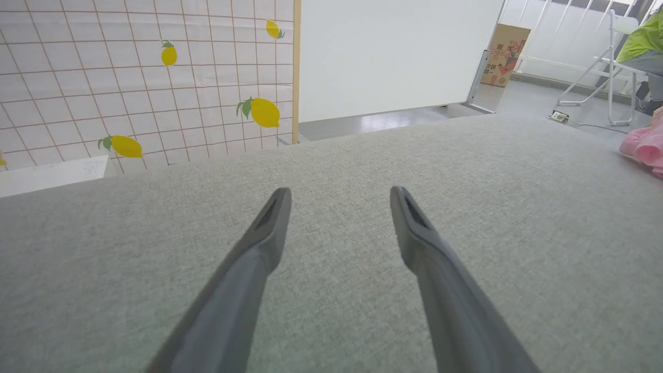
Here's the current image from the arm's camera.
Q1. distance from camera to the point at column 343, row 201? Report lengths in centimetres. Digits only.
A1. 17.2

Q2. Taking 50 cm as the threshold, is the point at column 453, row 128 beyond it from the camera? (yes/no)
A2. No

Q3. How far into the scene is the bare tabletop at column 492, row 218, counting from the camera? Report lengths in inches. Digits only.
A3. 6.7

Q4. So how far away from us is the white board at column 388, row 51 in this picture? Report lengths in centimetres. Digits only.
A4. 102.0

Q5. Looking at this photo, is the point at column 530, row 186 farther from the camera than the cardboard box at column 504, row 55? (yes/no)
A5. No

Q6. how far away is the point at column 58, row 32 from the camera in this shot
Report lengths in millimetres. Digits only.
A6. 427

